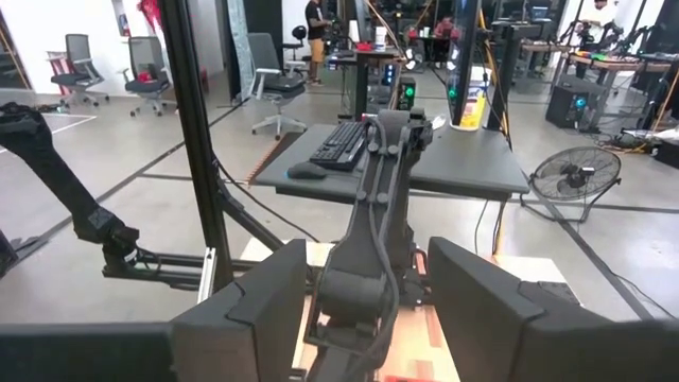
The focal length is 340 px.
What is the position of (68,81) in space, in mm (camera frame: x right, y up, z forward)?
(-3652, 1529, 4641)

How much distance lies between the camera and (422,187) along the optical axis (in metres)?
0.939

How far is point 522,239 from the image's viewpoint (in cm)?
234.8

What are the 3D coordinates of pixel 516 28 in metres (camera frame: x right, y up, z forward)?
(0.514, 0.472, 0.974)

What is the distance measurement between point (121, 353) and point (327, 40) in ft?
15.553

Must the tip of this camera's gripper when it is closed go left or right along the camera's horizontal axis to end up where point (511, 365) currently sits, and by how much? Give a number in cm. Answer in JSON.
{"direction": "right", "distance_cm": 2.2}

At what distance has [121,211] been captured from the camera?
253.2 cm

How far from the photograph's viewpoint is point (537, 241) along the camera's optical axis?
2.326 meters

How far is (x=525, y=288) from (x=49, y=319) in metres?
2.234

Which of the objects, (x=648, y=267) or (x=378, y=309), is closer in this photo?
(x=378, y=309)

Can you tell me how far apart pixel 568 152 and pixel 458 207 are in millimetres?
866

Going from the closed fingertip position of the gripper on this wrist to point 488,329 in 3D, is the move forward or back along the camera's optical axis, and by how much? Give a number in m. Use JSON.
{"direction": "back", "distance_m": 0.038}

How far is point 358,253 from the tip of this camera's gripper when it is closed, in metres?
0.242

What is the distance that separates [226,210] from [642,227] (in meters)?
3.054

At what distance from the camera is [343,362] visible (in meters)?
0.314

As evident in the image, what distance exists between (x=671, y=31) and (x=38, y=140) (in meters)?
5.327

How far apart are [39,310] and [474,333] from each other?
7.584 ft

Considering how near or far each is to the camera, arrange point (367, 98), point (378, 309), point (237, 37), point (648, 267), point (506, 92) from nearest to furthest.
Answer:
1. point (378, 309)
2. point (506, 92)
3. point (648, 267)
4. point (367, 98)
5. point (237, 37)

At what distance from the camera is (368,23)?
11.764 ft

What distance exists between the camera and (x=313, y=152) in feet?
4.021

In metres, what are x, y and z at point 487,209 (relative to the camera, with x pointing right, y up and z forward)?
(1.165, -0.125, 2.643)

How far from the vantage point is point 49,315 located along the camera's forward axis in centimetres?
169.4

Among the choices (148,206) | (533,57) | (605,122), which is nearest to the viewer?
(148,206)

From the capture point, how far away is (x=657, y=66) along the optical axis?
354.6 cm

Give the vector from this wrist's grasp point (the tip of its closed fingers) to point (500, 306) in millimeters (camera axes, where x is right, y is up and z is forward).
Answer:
(22, -4, -42)

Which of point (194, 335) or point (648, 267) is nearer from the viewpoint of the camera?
point (194, 335)

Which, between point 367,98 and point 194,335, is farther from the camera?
point 367,98
